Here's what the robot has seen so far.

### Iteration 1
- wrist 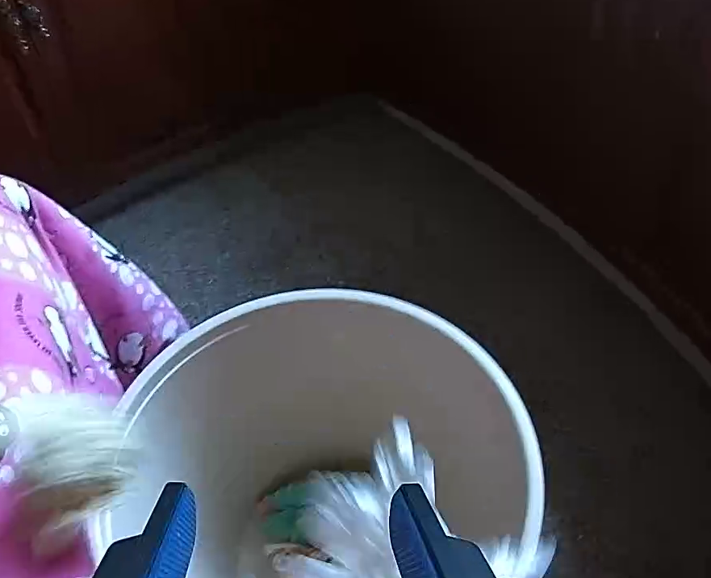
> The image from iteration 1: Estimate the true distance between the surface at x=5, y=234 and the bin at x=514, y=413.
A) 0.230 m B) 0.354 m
B)

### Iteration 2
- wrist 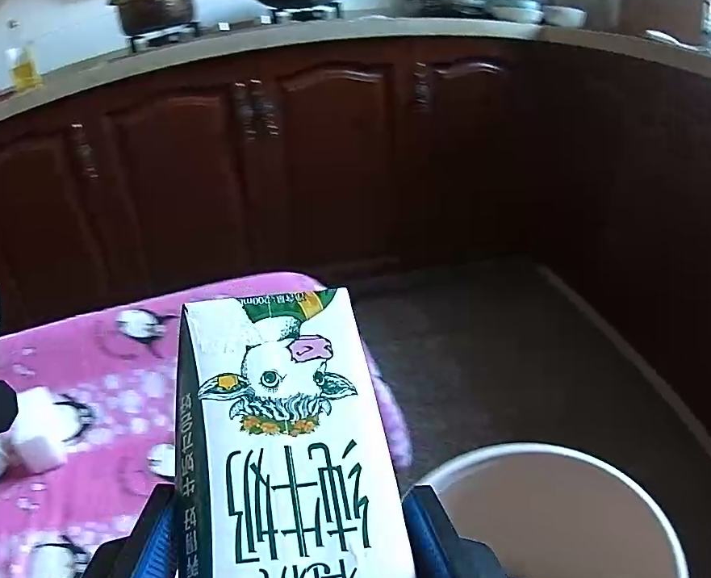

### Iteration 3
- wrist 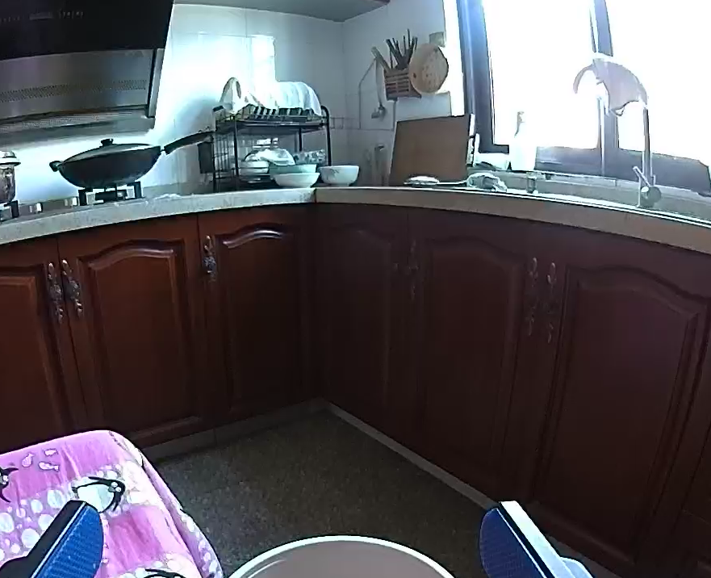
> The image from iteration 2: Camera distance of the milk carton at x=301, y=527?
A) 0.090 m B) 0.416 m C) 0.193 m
A)
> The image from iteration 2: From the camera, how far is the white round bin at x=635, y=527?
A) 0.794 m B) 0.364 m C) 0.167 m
B)
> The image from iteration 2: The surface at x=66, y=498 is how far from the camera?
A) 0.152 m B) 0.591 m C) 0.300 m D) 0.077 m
C)
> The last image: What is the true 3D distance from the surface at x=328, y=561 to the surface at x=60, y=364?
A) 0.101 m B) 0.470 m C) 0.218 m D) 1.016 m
D)
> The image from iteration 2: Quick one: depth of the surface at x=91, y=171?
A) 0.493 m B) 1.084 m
B)
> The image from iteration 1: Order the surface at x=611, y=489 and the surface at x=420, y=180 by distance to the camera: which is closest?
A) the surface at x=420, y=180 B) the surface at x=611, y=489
B)
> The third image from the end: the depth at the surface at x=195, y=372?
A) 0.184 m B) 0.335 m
B)
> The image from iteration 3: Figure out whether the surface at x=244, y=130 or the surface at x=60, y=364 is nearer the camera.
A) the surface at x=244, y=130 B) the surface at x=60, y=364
B)
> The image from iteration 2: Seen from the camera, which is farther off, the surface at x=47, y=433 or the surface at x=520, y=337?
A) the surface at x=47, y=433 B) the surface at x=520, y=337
B)
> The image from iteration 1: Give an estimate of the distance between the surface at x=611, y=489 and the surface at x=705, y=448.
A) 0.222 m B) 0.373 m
A)
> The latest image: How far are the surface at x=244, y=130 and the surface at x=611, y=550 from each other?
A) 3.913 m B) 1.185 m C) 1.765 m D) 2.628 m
C)
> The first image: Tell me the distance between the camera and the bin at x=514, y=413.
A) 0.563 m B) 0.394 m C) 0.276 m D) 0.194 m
C)
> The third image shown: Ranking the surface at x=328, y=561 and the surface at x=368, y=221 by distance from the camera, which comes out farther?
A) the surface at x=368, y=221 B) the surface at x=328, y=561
A)
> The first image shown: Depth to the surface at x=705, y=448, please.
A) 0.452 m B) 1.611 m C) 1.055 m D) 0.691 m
D)
